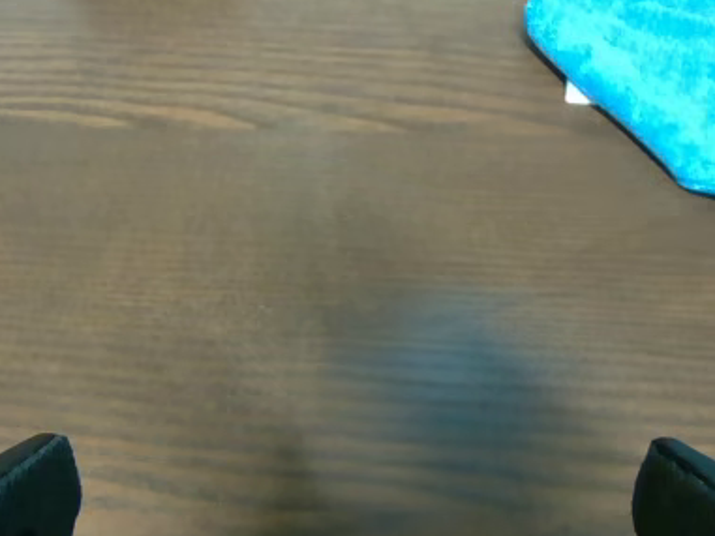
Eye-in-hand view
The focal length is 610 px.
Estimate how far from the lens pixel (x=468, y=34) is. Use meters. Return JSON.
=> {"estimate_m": 0.353}
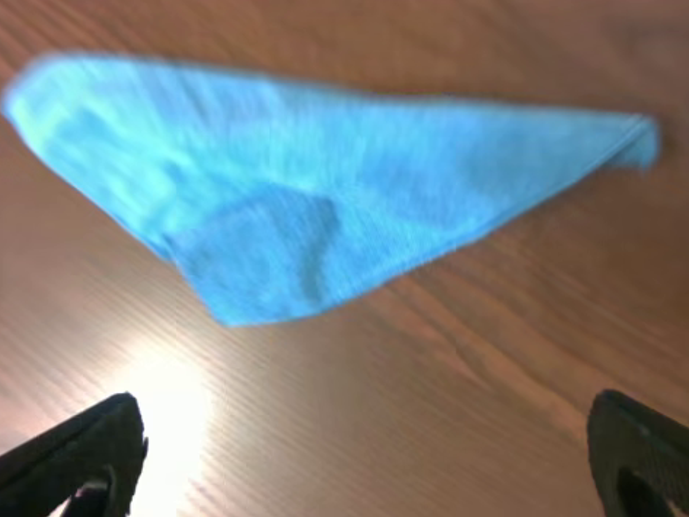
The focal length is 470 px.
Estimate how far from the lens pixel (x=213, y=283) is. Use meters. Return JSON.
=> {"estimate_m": 0.315}
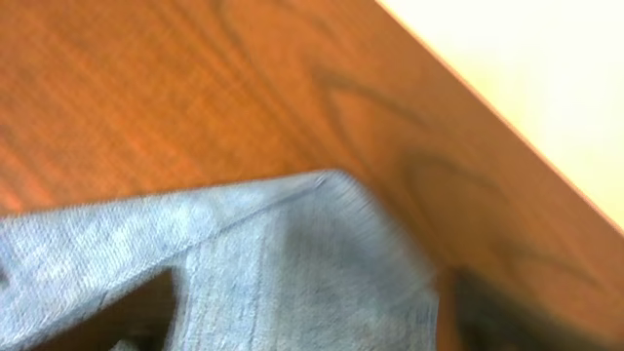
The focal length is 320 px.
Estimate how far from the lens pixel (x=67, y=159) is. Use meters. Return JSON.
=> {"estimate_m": 0.178}
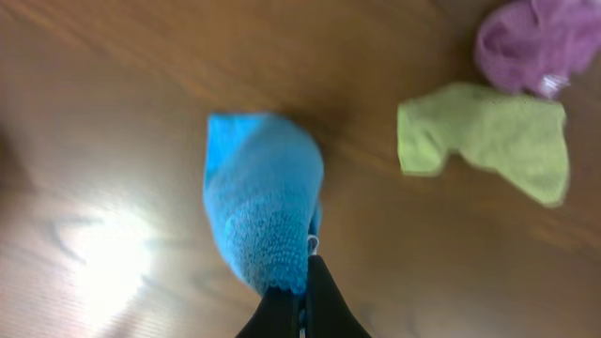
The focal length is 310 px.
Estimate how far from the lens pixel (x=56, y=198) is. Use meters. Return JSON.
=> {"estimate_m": 0.370}
